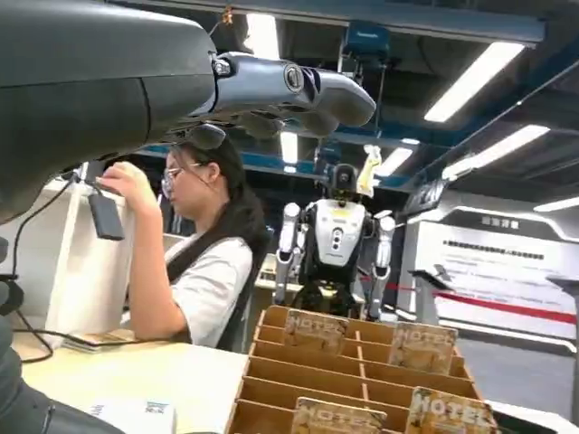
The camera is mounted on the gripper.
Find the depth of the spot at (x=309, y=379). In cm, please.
Around 32.8 cm
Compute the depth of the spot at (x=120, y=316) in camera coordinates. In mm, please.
Around 718 mm
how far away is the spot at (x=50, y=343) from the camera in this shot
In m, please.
Around 0.558 m
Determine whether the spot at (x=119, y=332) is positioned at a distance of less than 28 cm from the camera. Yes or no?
No
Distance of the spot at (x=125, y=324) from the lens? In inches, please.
Around 28.6 in
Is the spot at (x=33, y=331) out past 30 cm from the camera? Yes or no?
Yes
